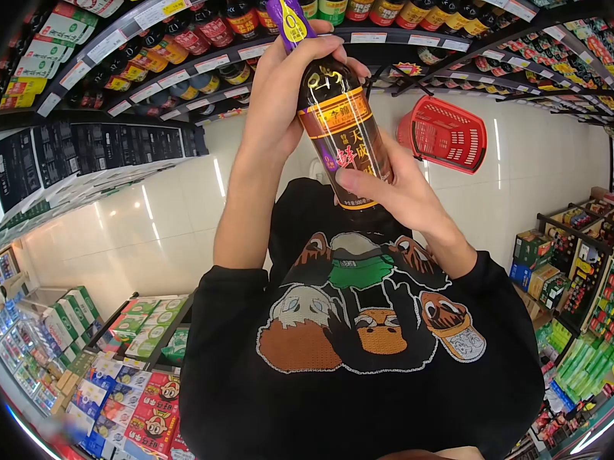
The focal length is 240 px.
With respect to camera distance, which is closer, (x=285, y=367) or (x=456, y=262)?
(x=285, y=367)

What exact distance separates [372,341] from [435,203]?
158mm

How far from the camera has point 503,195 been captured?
123.9cm

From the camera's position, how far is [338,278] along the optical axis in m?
0.298

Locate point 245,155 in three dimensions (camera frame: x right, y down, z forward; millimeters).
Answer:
(-60, -71, 214)

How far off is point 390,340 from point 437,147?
4.251ft

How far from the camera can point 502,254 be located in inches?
54.32

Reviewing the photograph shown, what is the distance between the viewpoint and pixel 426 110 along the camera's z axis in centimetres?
95.5

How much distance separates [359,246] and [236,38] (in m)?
0.555

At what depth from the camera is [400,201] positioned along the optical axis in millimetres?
213

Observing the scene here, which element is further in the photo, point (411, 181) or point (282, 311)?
point (282, 311)

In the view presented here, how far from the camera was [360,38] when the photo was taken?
43.7 centimetres

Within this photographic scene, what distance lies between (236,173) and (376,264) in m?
0.210

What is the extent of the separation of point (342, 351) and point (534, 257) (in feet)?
6.261

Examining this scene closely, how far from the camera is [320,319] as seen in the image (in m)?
0.243

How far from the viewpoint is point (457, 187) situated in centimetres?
121.8

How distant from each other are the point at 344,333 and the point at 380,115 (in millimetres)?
1204

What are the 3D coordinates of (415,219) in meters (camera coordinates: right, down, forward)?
(0.110, -0.010, 0.223)

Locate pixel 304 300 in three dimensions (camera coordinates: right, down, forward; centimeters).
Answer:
(-0.4, 8.2, 26.7)

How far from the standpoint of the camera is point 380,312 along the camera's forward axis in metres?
0.241
